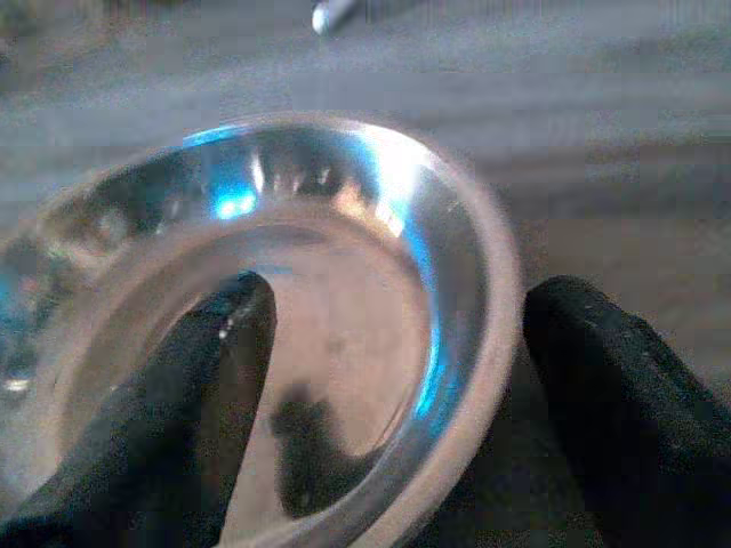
Give the depth of the spot at (x=377, y=365) relative to the camera. In metres, please. Leave out the unit.
0.112
What margin of depth does the spot at (x=330, y=95) have over the spot at (x=109, y=336) in metres? Leave out the unit.
0.054
Tell me the distance between the camera and the spot at (x=206, y=192). In metres, please. Leave out the unit.
0.174
The spot at (x=318, y=188) is how far from the camera in metres? Leave out the unit.
0.161
Find the real distance, not the image one, between the spot at (x=206, y=192) and the spot at (x=318, y=188). In metres, please. Leave out the unit.
0.046
Depth to the spot at (x=249, y=324), please. In metres, please. Leave out the unit.
0.086
